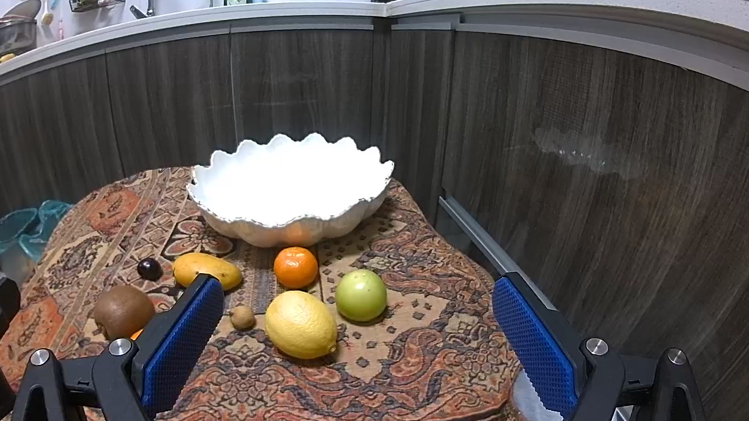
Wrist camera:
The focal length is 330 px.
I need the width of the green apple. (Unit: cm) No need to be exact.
About 5 cm.
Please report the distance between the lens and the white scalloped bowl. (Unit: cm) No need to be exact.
About 33 cm.
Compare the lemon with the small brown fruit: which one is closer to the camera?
The lemon.
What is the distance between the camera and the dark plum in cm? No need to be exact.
About 31 cm.
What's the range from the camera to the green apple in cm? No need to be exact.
About 28 cm.
